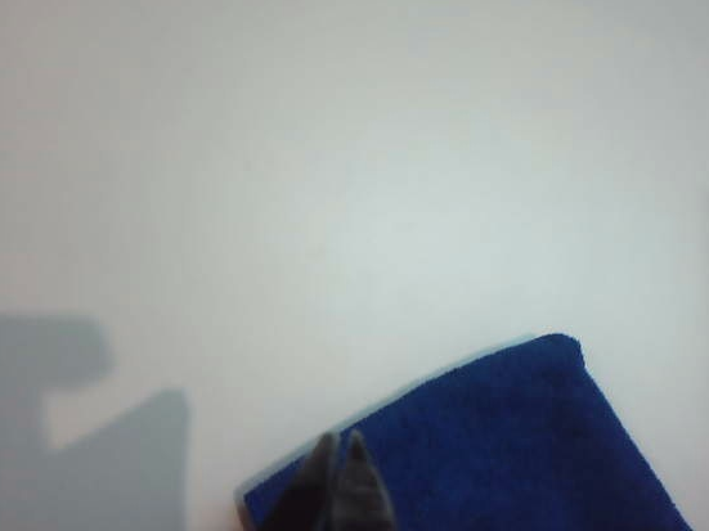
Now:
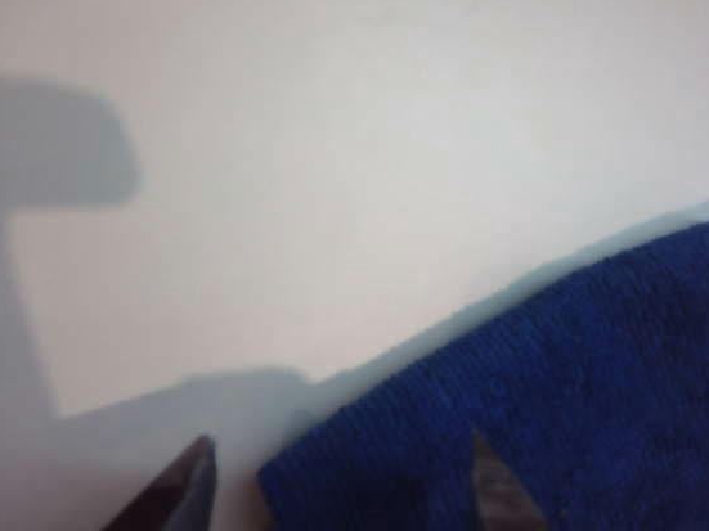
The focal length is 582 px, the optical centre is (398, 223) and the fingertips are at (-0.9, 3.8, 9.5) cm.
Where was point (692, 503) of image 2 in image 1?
[501, 517]
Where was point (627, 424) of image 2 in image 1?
[456, 468]
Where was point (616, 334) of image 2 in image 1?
[448, 415]
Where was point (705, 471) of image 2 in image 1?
[509, 497]
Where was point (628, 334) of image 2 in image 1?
[456, 415]
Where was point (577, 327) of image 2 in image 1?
[423, 411]
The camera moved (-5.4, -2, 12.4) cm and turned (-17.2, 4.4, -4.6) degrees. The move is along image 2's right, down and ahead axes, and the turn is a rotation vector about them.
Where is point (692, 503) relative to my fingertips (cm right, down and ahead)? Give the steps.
Same point in image 1: (501, 517)
Lens distortion: small
With the camera's turn undone = (501, 517) rotated by (17.2, -4.4, 4.6) degrees = (433, 325)
Shift in x = 433 - 692 = -259 px
Pixels from centre = 433 - 398 = 35 px
Depth = (focal length * move right - pixels from centre * move ahead) / shift = (582 * (-5.4) - 35 * 12.4) / (-259) = (-3142.8 - 434) / (-259) = -3576.8 / (-259) = 13.8 cm
Right of the camera = (x - centre x) * depth / focal length = (692 - 398) * 13.8 / 582 = 7.0 cm
Down from the camera = (y - centre y) * depth / focal length = (503 - 223) * 13.8 / 582 = 6.6 cm
From the fingertips = (right, down, depth) - fingertips = (7.0, 6.6, 13.8) - (-0.9, 3.8, 9.5) = (7.9, 2.8, 4.3) cm
Between the fingers? no
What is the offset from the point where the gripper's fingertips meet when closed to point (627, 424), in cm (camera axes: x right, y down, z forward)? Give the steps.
Same point in image 1: (456, 468)
Lens distortion: small
With the camera's turn undone = (456, 468) rotated by (17.2, -4.4, 4.6) degrees = (397, 282)
Shift in x = 397 - 627 = -230 px
Pixels from centre = 397 - 398 = -1 px
Depth = (focal length * move right - pixels from centre * move ahead) / shift = (582 * (-5.4) - (-1) * 12.4) / (-230) = (-3142.8 - (-12.4)) / (-230) = -3130.4 / (-230) = 13.6 cm
Right of the camera = (x - centre x) * depth / focal length = (627 - 398) * 13.6 / 582 = 5.4 cm
Down from the camera = (y - centre y) * depth / focal length = (424 - 223) * 13.6 / 582 = 4.7 cm
From the fingertips = (right, down, depth) - fingertips = (5.4, 4.7, 13.6) - (-0.9, 3.8, 9.5) = (6.3, 0.9, 4.1) cm
Between the fingers? no
